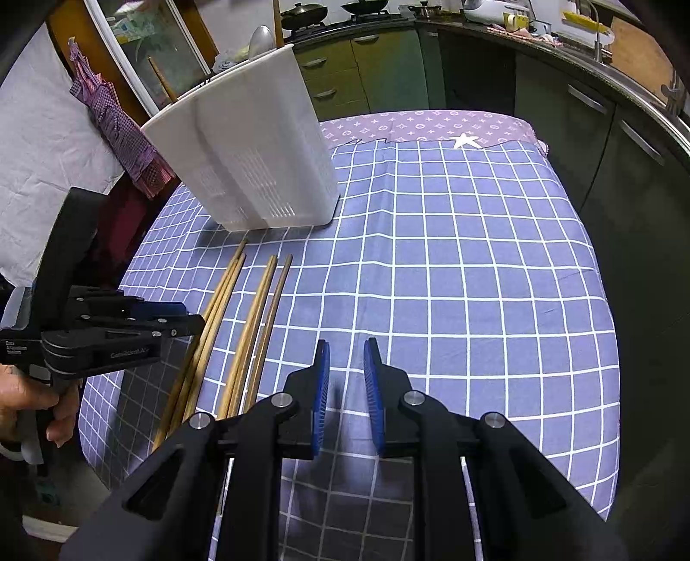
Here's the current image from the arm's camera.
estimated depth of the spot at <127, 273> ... 321 mm
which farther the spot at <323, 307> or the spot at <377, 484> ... The spot at <323, 307>
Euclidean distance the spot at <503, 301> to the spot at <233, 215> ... 252 mm
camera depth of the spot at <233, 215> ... 247 mm
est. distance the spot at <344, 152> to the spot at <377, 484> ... 332 mm
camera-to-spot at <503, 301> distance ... 160 mm
